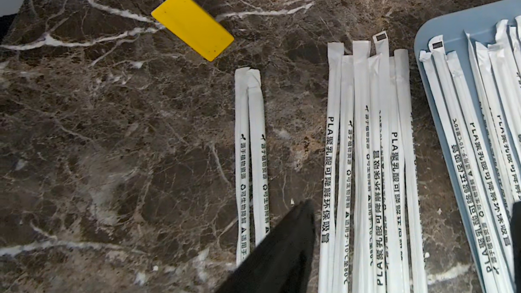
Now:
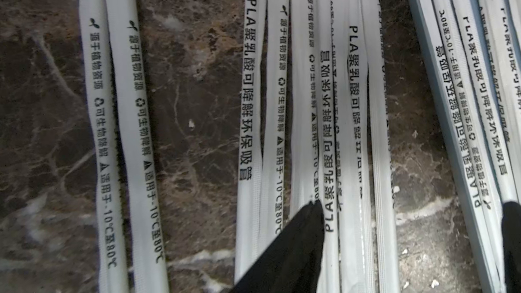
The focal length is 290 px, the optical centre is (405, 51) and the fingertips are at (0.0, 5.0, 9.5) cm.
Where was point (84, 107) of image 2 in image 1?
[233, 190]
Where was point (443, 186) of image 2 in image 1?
[462, 254]
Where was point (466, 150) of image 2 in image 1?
[477, 225]
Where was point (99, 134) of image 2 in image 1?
[242, 208]
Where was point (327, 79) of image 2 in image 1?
[377, 171]
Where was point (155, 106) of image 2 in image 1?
[271, 190]
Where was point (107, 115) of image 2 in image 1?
[247, 196]
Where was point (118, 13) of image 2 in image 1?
[255, 130]
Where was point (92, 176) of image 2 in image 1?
[234, 237]
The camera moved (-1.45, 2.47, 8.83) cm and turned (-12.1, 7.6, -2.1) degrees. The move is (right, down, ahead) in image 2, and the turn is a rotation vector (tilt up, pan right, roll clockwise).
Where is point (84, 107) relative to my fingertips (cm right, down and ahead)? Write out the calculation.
Match in image 1: (233, 190)
Lens distortion: small
Without the rotation = (233, 190) rotated by (12.1, -7.6, 2.1) degrees = (188, 123)
Disparity in x = 188 - 84 = 104 px
Pixels from centre = 188 - 405 = -217 px
Depth = (focal length × move right - pixels from centre × move ahead) / disparity = (290 × (-1.45) - (-217) × 8.83) / 104 = (-420.5 - (-1916.11)) / 104 = 1495.61 / 104 = 14.4 cm
Right of the camera = (x - centre x) × depth / focal length = (84 - 405) × 14.4 / 290 = -15.9 cm
Down from the camera = (y - centre y) × depth / focal length = (107 - 51) × 14.4 / 290 = 2.8 cm
Offset = (right, down, depth) - fingertips = (-15.9, 2.8, 14.4) - (0.0, 5.0, 9.5) = (-15.9, -2.2, 4.9) cm
Would the fingertips close on that exact spot? no
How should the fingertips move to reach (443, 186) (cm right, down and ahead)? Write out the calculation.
Match in image 1: (462, 254)
Lens distortion: small
Without the rotation = (462, 254) rotated by (12.1, -7.6, 2.1) degrees = (413, 172)
Disparity in x = 413 - 443 = -30 px
Pixels from centre = 413 - 405 = 8 px
Depth = (focal length × move right - pixels from centre × move ahead) / disparity = (290 × (-1.45) - 8 × 8.83) / (-30) = (-420.5 - 70.64) / (-30) = -491.14 / (-30) = 16.4 cm
Right of the camera ≈ 2.1 cm
Down from the camera ≈ 7.2 cm
Offset = (right, down, depth) - fingertips = (2.1, 7.2, 16.4) - (0.0, 5.0, 9.5) = (2.1, 2.2, 6.9) cm
Would the fingertips close on that exact spot? no
